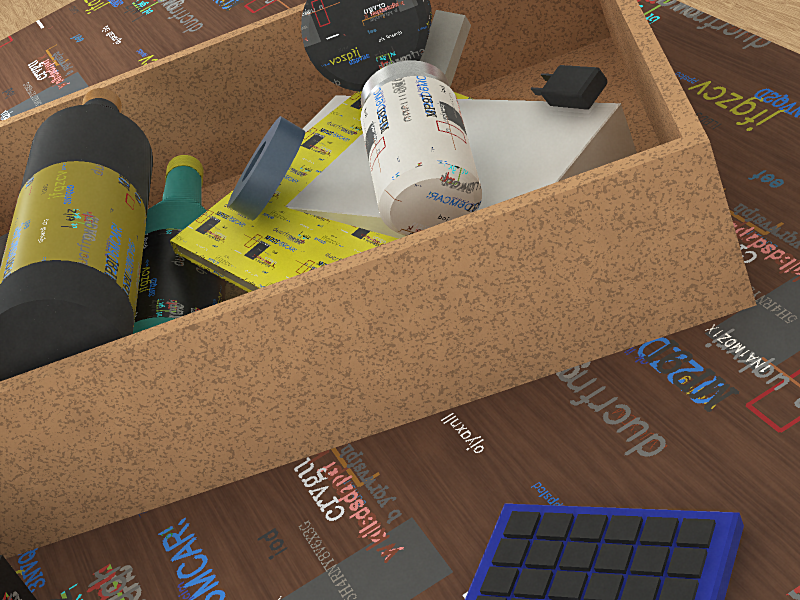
Let me check the distance from the bottle at (x=75, y=236) to the charger at (x=572, y=86). (Unit: cm) Answer in a sentence.
The 3D distance between the bottle at (x=75, y=236) and the charger at (x=572, y=86) comes to 33.3 centimeters.
Is the charger at (x=572, y=86) less than 50 centimeters out from the lens? True or false?
false
need distance the spot at (x=183, y=393) to the jar at (x=417, y=148)
(Unit: cm) Answer in a sentence.
In the real scene, the spot at (x=183, y=393) and the jar at (x=417, y=148) are separated by 20.3 centimeters, point to point.
how far away is the spot at (x=92, y=326) from the spot at (x=259, y=85)
(Unit: cm) Reply in plain English.
Straight-line distance, the spot at (x=259, y=85) to the spot at (x=92, y=326): 37.7 centimeters.
Please verify whether the lens is less than 65 centimeters from the bottle at (x=75, y=236). True or false?
false
Please verify whether the lens is less than 40 centimeters from the jar at (x=417, y=148). True or false?
false
